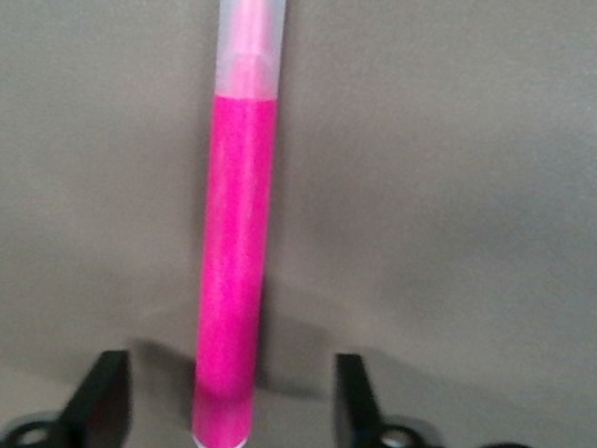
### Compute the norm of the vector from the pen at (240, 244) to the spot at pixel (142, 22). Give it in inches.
~2.3 inches

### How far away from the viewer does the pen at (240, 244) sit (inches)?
5.7 inches or so.

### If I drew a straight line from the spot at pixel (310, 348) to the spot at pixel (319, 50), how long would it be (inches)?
It comes to 3.1 inches.

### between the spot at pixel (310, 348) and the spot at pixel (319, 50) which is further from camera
The spot at pixel (310, 348), it's more distant.

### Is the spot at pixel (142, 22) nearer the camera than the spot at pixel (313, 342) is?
Yes

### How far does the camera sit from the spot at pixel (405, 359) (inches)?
The camera is 6.6 inches from the spot at pixel (405, 359).

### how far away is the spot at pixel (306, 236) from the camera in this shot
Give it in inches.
It's 6.2 inches away.

